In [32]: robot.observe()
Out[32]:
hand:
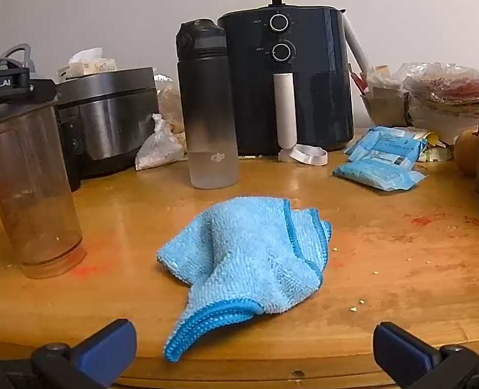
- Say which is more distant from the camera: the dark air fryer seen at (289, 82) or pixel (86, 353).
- The dark air fryer seen at (289, 82).
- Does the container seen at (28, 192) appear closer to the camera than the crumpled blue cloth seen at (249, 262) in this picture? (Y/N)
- N.
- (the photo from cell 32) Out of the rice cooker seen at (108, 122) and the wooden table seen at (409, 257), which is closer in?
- The wooden table.
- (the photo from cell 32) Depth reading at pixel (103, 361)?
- 10.3cm.
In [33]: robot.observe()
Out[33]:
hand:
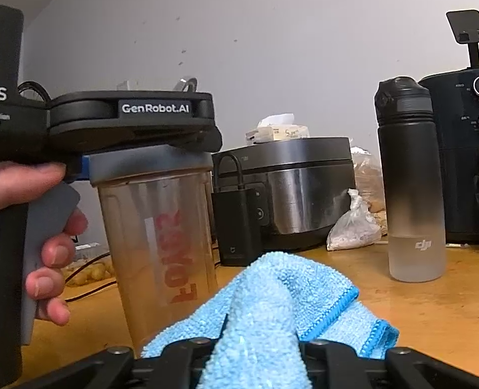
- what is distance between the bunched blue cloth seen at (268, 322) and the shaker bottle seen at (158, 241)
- 16.3cm.
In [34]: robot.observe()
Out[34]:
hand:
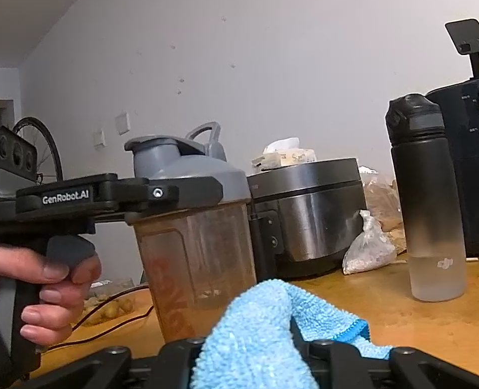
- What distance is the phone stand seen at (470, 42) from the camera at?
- 50.9cm.
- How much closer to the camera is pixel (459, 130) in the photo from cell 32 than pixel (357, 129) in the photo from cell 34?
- 52.3cm.
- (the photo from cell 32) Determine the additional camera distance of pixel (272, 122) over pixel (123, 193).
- 10.7cm.
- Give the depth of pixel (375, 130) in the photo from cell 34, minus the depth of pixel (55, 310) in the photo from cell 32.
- 77.4cm.
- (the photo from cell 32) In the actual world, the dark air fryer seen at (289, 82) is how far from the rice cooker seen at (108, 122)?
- 34.6cm.
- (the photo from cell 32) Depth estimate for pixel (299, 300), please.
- 24.3cm.
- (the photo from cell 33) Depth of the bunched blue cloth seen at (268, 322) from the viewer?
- 10.0cm.
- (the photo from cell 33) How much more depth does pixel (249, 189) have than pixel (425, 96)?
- 22.4cm.
